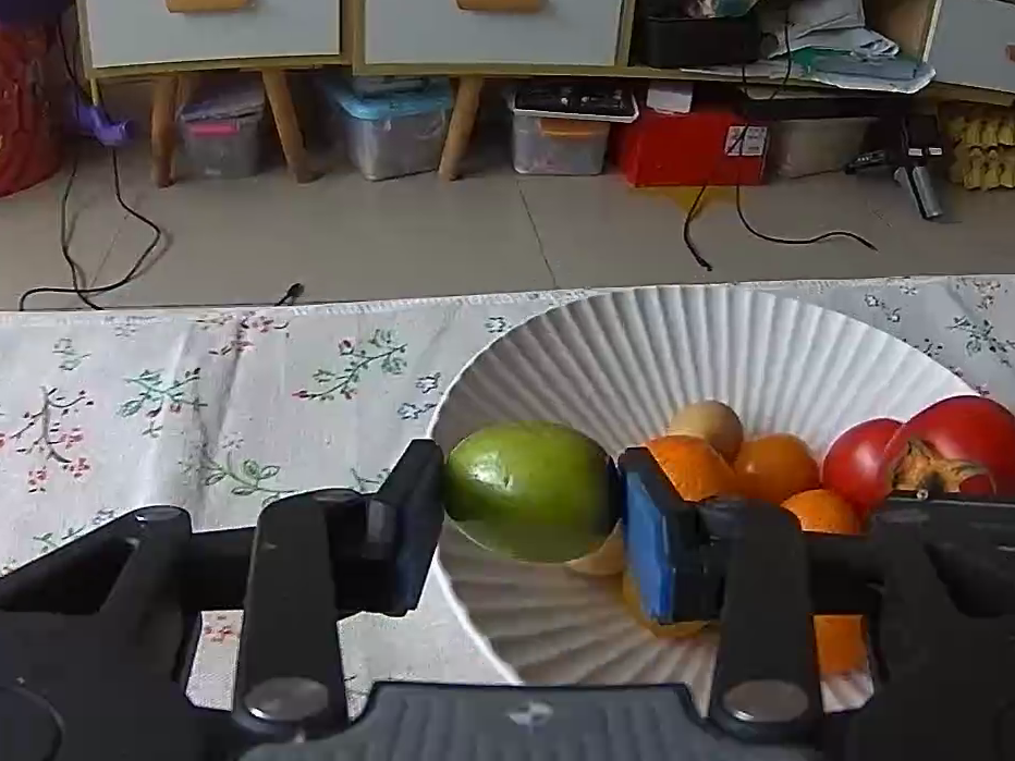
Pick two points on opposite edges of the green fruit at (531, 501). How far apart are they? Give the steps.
Actual size ≈ 2.6 cm
Opposite edges: (531, 421), (531, 561)
Apparent size = 561 − 421 = 140 px
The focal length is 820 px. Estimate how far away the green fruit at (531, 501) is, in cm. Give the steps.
Distance from the camera = focal length × actual size ÷ apparent size = 820 × 2.6 ÷ 140 = 15.2 cm
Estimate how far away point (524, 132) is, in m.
1.207
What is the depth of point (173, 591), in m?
0.085
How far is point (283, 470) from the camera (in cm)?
27.9
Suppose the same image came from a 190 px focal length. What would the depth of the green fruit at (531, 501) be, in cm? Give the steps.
Distance from the camera = focal length × actual size ÷ apparent size = 190 × 2.6 ÷ 140 = 3.5 cm
